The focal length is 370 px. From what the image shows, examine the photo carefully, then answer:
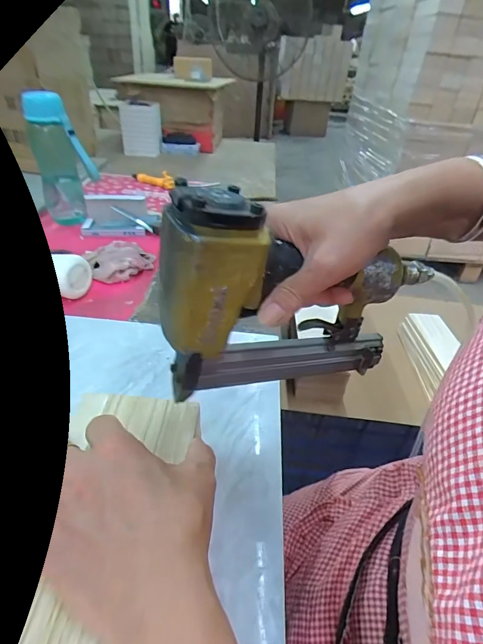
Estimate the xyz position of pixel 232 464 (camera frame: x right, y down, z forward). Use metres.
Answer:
(-0.009, 0.134, 0.347)

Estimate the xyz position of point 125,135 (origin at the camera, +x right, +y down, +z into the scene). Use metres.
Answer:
(-0.370, -0.597, 1.182)

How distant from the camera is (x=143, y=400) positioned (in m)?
0.316

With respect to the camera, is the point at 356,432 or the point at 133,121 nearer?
the point at 356,432

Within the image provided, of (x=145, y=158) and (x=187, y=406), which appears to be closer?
(x=187, y=406)

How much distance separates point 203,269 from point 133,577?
0.523 feet

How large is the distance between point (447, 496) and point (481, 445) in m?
0.025

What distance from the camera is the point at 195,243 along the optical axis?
0.664 ft

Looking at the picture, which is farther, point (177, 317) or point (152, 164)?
point (152, 164)

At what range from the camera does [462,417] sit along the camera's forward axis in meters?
0.151

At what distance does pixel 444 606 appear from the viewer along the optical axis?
0.410 ft

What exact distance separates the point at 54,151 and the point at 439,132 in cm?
167.4

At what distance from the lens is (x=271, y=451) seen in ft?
1.178

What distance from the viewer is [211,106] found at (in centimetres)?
121.6

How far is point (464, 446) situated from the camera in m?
0.145

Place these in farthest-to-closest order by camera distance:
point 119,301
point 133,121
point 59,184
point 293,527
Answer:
point 133,121, point 59,184, point 119,301, point 293,527

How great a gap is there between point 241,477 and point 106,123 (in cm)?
227.6

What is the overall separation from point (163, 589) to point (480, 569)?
13.1cm

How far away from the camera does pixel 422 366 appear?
2.828ft

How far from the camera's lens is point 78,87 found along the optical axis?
3.413 feet

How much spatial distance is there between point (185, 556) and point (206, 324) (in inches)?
5.01

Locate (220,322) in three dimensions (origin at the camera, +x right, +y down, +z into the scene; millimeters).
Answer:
(-14, 1, 241)

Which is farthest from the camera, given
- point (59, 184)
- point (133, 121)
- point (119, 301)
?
point (133, 121)
